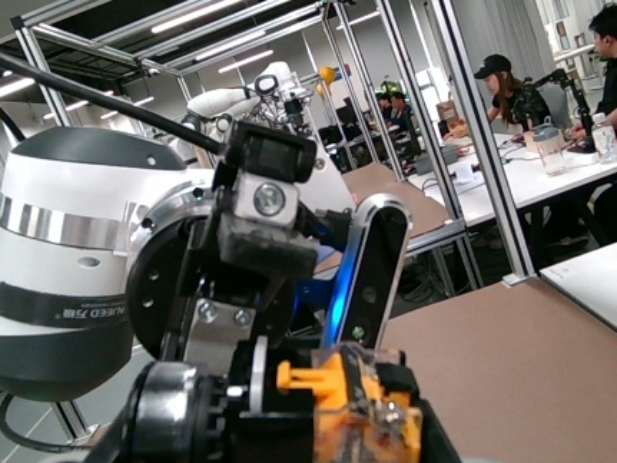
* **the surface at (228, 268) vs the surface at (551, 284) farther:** the surface at (551, 284)
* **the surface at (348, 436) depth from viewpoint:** 12.3cm
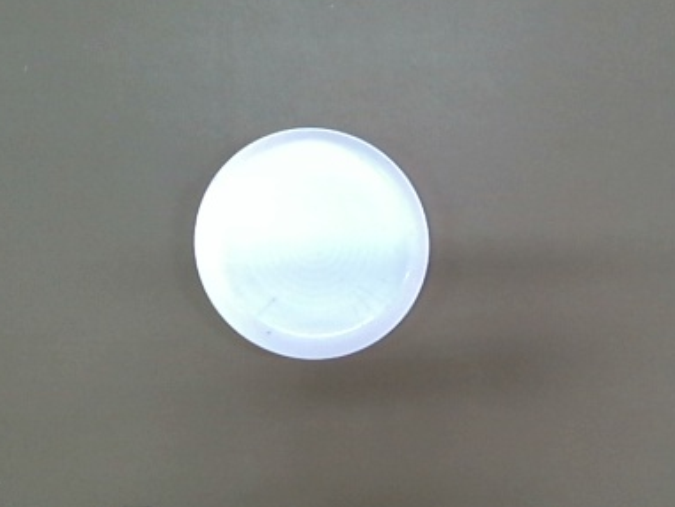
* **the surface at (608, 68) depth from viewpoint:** 53.4cm
